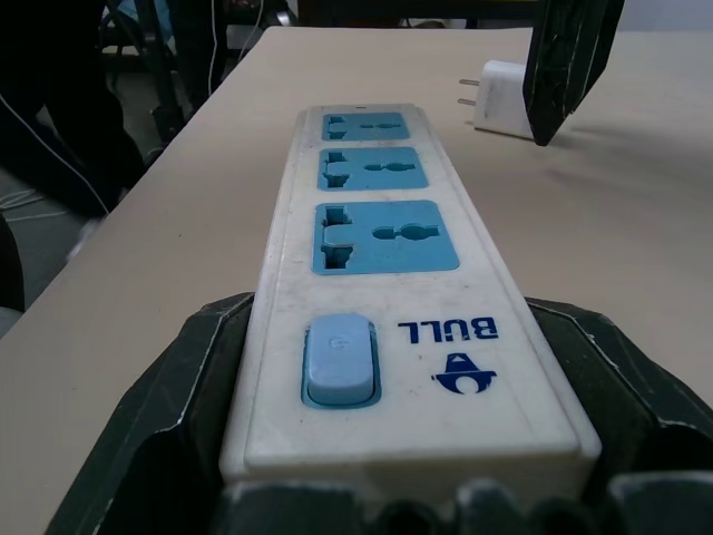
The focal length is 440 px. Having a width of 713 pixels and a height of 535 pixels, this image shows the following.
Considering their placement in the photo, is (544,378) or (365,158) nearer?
(544,378)

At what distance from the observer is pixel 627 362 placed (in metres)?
0.06

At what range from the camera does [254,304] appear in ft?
0.28

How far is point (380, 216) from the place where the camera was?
0.376 feet

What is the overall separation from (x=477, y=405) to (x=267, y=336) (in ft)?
0.12

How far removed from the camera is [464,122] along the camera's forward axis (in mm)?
303

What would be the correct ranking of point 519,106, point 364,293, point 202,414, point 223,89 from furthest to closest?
point 223,89 > point 519,106 > point 364,293 > point 202,414

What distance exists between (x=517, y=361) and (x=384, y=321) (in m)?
0.02

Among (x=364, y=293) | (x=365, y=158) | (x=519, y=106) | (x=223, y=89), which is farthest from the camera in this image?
(x=223, y=89)

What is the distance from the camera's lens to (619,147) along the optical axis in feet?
0.89

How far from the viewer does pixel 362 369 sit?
0.07 metres

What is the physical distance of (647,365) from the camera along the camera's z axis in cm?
6.3

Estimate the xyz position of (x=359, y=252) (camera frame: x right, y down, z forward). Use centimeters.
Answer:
(0.2, -0.3, 10.0)

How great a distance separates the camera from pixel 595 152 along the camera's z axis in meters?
0.26

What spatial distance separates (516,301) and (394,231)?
0.121 feet

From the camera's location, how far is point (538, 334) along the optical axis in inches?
2.92

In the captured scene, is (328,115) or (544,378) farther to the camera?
(328,115)

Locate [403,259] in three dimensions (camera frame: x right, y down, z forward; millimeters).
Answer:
(11, -2, 97)

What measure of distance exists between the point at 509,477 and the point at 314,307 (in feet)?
0.14

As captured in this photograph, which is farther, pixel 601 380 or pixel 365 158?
pixel 365 158

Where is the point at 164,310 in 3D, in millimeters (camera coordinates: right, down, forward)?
(-64, 15, 148)

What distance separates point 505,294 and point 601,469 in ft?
0.11

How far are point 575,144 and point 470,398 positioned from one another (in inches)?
10.29
